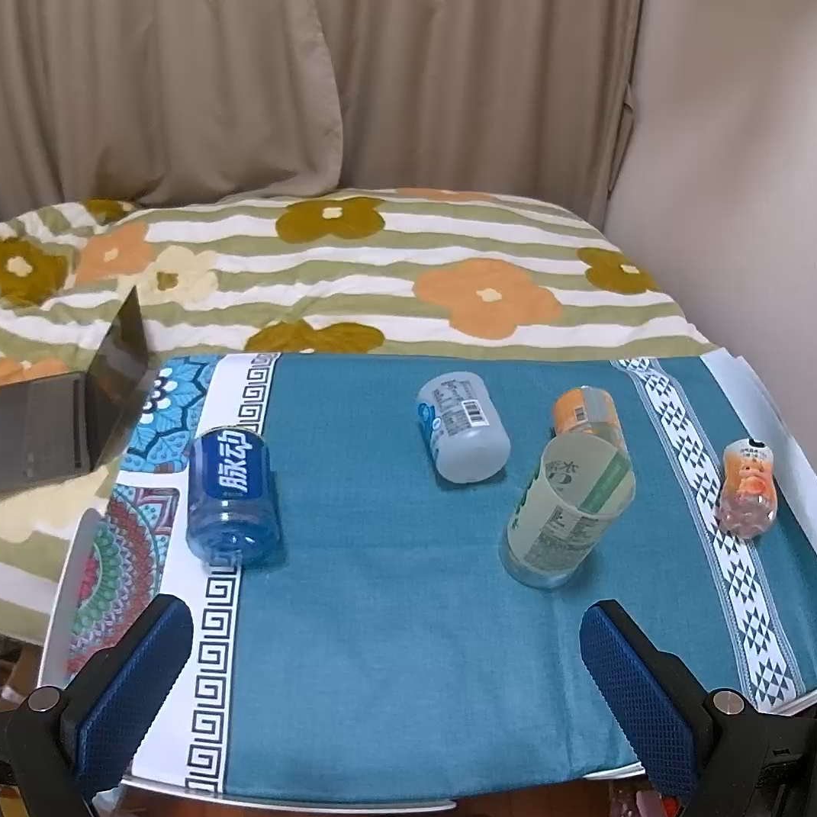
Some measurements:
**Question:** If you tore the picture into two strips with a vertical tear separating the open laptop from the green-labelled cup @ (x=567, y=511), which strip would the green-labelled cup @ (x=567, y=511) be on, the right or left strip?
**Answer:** right

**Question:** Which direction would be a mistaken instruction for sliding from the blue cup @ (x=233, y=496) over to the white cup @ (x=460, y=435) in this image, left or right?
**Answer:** left

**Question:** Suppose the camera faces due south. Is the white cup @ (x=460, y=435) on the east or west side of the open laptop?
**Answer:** west

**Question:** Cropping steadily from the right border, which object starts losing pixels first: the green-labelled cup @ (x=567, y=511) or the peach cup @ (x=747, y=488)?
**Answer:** the peach cup

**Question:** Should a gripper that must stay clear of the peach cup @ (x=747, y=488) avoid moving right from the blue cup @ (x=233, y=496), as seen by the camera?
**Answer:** yes

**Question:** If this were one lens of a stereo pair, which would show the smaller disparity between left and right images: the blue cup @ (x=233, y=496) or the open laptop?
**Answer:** the open laptop

